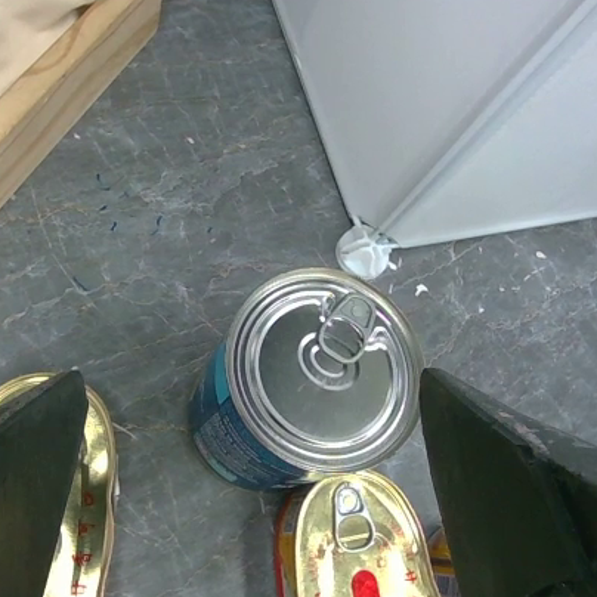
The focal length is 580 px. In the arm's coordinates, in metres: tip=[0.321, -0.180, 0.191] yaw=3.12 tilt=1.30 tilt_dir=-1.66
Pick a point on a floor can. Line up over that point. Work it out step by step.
Floor can: pixel (303, 398)
Going straight down, the gripper lands at: (167, 475)
Offset right in the image ≈ 0.041 m
Offset up in the image ≈ 0.017 m
Image right, in the arm's axes = (cos(yaw), sin(yaw)) = (cos(3.12), sin(3.12)) = (-1.000, 0.022)
Image up, in the arm's axes = (-sin(yaw), cos(yaw)) = (-0.022, -1.000)
Move = offset right × image right + offset up × image up = 0.041 × (-1.000, 0.022) + 0.017 × (-0.022, -1.000) = (-0.041, -0.016) m
Target = tip + move = (0.321, -0.180) + (-0.041, -0.016) = (0.280, -0.196) m
Length of the move = √((-0.041)² + (-0.016)²) = 0.044 m
Lined up before the move (within 0.02 m)? 0.044 ≥ 0.02, so no
